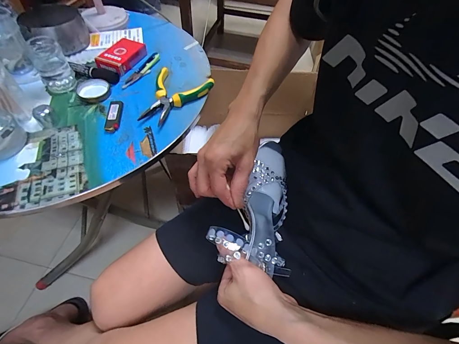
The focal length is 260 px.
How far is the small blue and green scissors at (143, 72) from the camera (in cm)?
50.5
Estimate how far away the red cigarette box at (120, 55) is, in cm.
51.1
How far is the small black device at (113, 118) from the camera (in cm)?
42.6
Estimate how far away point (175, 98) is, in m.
0.441
